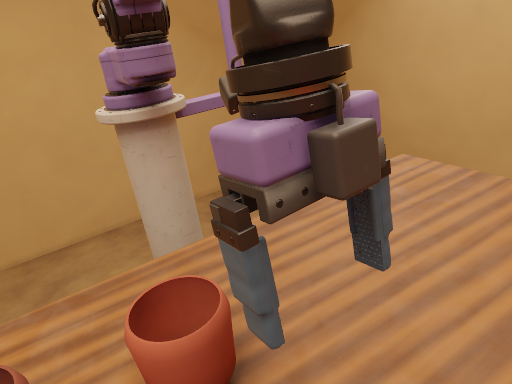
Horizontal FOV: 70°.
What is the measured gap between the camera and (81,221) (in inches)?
90.32

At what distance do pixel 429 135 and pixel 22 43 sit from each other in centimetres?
223.0

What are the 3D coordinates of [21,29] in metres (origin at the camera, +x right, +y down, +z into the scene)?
(-1.198, -0.830, 1.867)

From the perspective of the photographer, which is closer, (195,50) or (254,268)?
(254,268)

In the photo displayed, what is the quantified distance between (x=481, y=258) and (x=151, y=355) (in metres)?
0.409

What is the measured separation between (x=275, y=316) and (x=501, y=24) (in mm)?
1902

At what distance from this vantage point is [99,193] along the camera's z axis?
2305 millimetres

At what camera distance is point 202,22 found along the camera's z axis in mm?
2353

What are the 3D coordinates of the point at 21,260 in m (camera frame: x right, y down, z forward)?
(-1.393, 0.407, 2.171)

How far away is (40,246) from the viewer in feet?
7.237

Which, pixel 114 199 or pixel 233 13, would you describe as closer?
pixel 233 13

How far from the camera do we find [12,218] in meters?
2.084

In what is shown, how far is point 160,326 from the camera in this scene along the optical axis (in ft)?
1.208

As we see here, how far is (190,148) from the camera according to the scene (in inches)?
100.53

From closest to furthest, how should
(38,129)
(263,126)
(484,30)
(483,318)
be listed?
(263,126), (483,318), (484,30), (38,129)

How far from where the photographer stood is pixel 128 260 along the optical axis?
6.695ft

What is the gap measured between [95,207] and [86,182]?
174 millimetres

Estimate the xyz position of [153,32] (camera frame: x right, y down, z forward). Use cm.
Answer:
(-14.1, -22.0, 50.4)

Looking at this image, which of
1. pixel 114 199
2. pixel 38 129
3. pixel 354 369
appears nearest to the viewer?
pixel 354 369

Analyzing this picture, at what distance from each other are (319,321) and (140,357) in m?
0.197

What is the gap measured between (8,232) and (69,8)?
1.291m

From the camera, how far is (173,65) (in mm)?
545

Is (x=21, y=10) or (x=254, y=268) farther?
(x=21, y=10)
